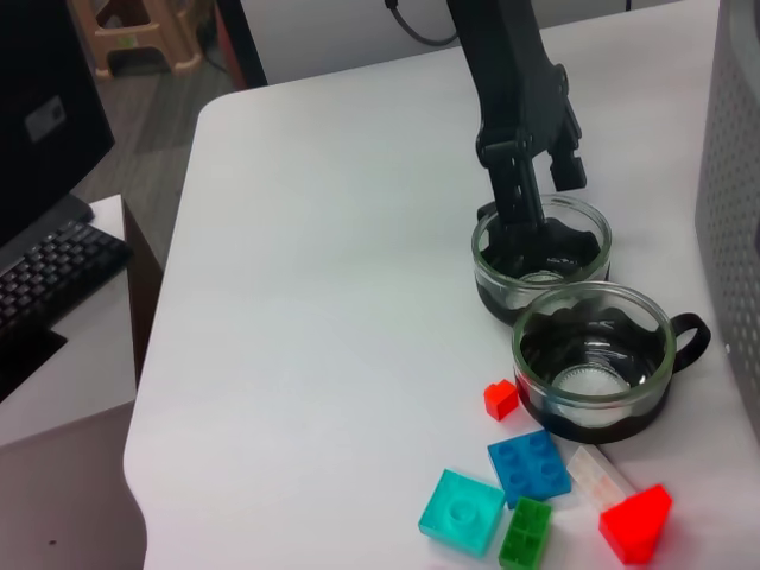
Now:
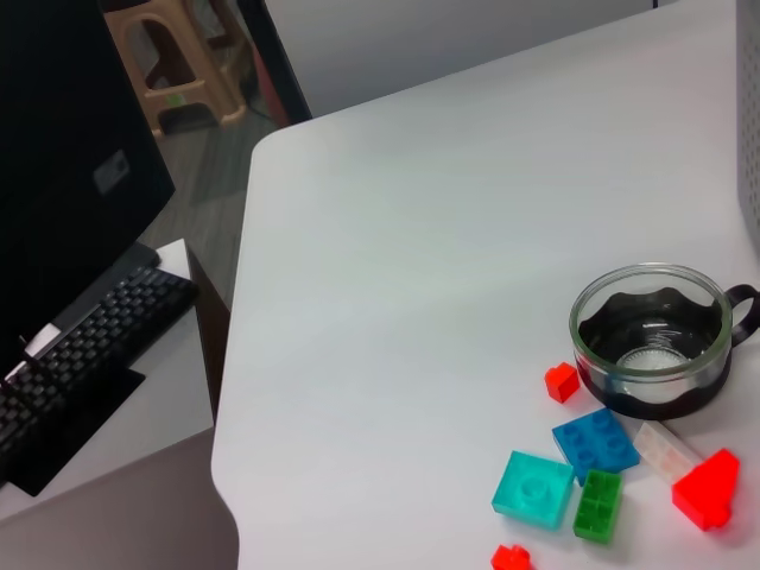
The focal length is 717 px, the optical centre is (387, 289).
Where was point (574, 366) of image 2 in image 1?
[513, 384]
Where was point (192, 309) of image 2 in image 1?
[124, 271]
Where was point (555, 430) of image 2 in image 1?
[490, 448]
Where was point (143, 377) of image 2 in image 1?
[64, 340]
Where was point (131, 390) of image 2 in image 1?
[50, 353]
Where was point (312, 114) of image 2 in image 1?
[268, 80]
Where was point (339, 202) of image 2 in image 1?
[287, 181]
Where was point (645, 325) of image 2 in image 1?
[586, 343]
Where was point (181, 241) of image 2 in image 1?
[117, 197]
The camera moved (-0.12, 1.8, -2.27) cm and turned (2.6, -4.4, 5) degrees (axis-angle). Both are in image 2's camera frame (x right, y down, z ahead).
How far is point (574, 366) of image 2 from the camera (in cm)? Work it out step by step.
In image 1: (513, 384)
Lens distortion: small
With the camera's turn undone = (513, 384) rotated by (-2.6, 4.4, -5) degrees = (581, 405)
Disparity in y = 405 - 366 = 39 px
Pixels from centre = 405 - 289 = 116 px
Depth = (focal length * move down - pixels from centre * move ahead) / disparity = (717 * 1.8 - 116 * (-2.27)) / 39 = (1290.6 - (-263.32)) / 39 = 1553.92 / 39 = 39.8 cm
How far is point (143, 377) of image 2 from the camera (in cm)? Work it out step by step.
In image 1: (64, 340)
Lens distortion: small
With the camera's turn undone = (64, 340) rotated by (-2.6, 4.4, -5) degrees = (134, 396)
Disparity in y = 396 - 377 = 19 px
Pixels from centre = 396 - 289 = 107 px
Depth = (focal length * move down - pixels from centre * move ahead) / disparity = (717 * 1.8 - 107 * (-2.27)) / 19 = (1290.6 - (-242.89)) / 19 = 1533.49 / 19 = 80.7 cm
